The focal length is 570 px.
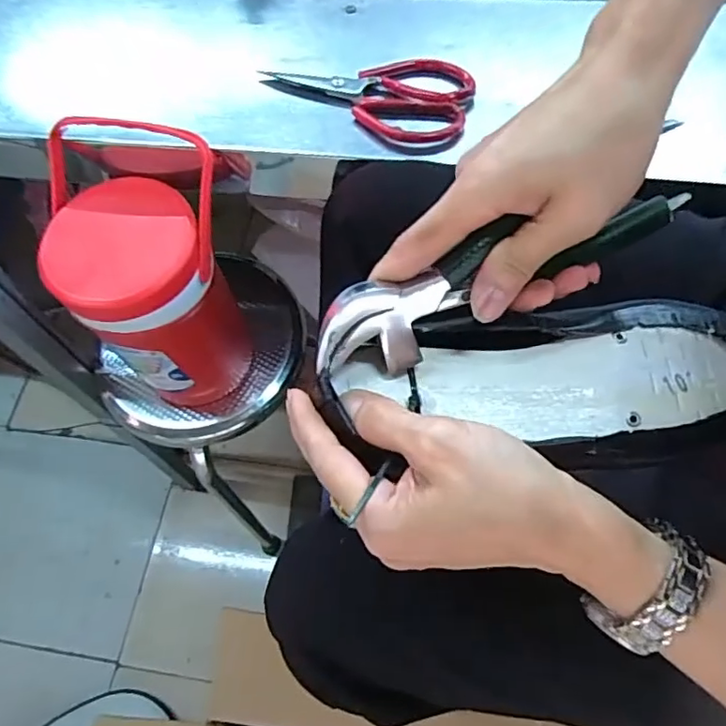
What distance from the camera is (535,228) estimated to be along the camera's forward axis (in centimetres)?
24.1

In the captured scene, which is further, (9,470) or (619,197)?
(9,470)

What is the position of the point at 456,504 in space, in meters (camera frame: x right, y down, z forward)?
(0.036, 0.054, 0.218)

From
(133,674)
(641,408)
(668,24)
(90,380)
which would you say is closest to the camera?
(668,24)

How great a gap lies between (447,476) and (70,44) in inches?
26.11

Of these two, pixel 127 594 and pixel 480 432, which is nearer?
pixel 480 432

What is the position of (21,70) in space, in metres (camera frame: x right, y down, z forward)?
(-0.377, -0.322, 0.631)

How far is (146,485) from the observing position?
1.156 m

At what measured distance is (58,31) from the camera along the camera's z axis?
0.622 meters

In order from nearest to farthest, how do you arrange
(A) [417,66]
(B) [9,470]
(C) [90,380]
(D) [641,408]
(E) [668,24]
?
(E) [668,24] → (D) [641,408] → (A) [417,66] → (C) [90,380] → (B) [9,470]

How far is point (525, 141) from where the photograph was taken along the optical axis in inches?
9.10

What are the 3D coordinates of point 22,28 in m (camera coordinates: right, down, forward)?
(-0.370, -0.363, 0.620)

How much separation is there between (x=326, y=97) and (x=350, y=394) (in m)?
0.380

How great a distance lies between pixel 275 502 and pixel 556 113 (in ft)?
3.339

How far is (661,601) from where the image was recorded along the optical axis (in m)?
0.209

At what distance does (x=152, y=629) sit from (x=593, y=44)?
113.9cm

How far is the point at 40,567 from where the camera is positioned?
1049mm

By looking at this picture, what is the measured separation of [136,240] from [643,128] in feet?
1.417

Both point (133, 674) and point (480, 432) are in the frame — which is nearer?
point (480, 432)

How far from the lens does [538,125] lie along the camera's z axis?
23.1 centimetres

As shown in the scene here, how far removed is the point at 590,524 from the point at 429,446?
0.222 feet

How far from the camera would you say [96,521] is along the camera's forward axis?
43.91 inches

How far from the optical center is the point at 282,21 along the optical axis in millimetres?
596
